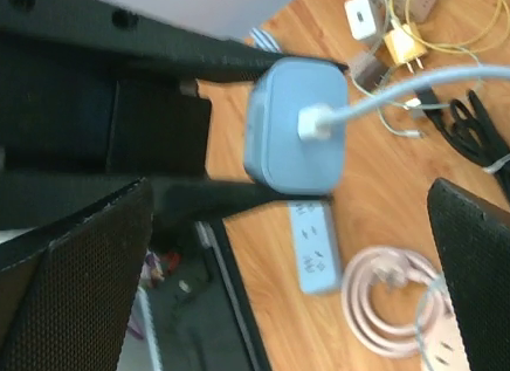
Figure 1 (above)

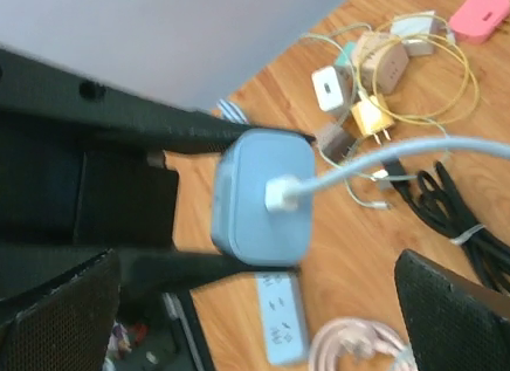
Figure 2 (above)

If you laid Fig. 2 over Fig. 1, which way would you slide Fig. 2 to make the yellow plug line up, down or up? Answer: Up
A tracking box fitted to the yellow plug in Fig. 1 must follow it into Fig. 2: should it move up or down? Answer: Down
